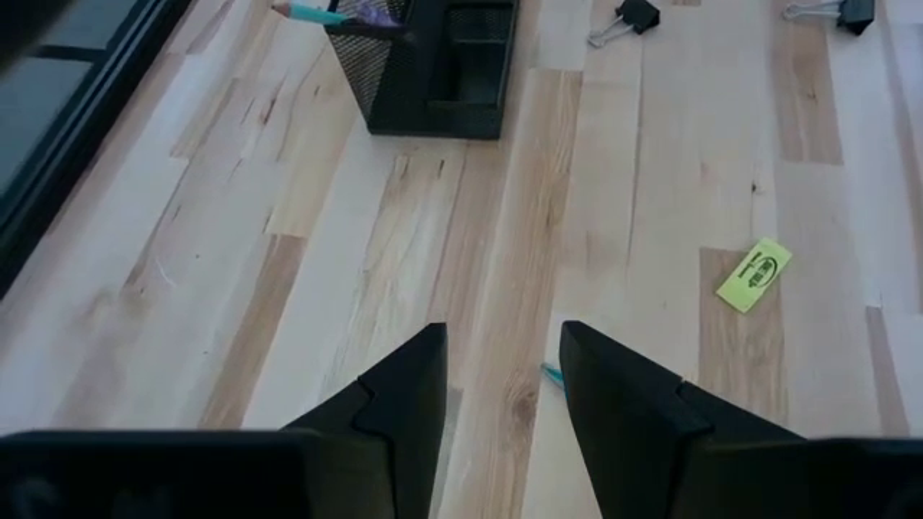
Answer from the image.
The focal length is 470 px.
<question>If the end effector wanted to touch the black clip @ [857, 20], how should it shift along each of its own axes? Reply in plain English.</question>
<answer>28.5 cm to the right, 10.9 cm up and 29.5 cm forward in the hand's frame.</answer>
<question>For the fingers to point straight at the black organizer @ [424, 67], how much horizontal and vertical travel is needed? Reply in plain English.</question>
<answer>Slide 3.9 cm to the left and 7.4 cm up.</answer>
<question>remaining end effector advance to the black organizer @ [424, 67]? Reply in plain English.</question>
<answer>I'd say 25.4 cm.</answer>
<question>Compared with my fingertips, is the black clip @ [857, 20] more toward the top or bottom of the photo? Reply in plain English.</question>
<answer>The black clip @ [857, 20] is nearer the top of the photo than the fingertips.</answer>
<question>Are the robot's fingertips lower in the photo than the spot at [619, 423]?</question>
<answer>No.</answer>
